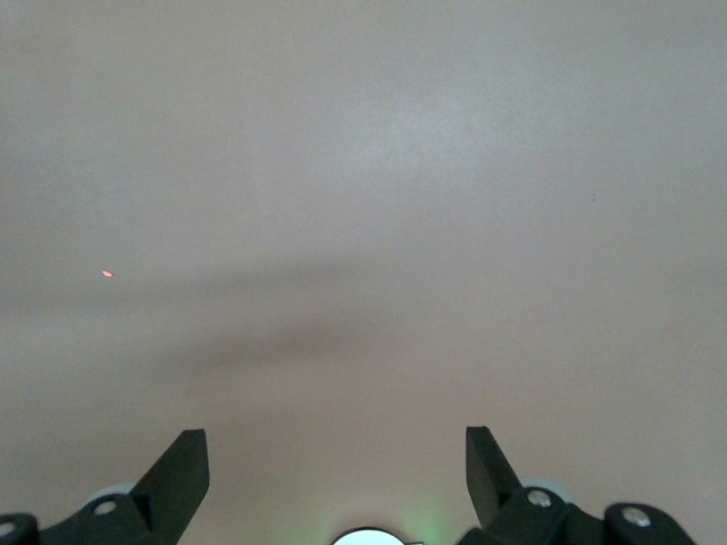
### Please estimate how far the surface at [178, 308] lies from the surface at [365, 485]. I need it in centimetres.
40.3

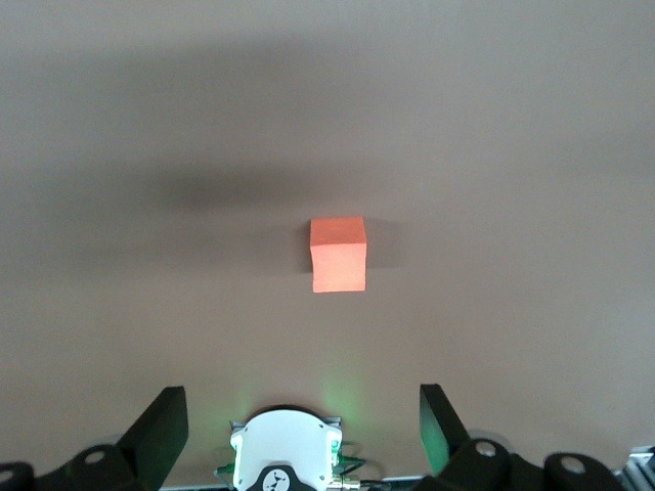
### Please estimate how far the surface at [515, 257] lies from the surface at [360, 295]. I need it in centimetres.
20.0

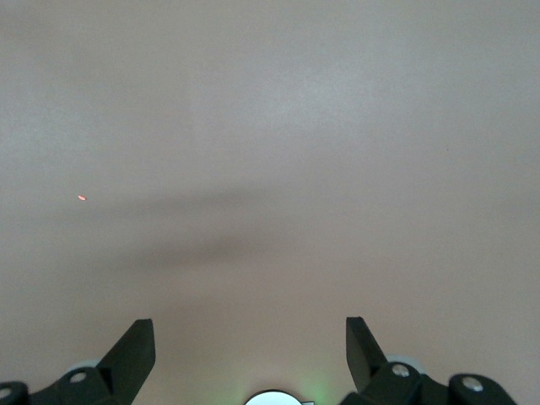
### Please estimate how far the surface at [122, 284] lies from the surface at [155, 228]. I need it in centimetres.
14.3

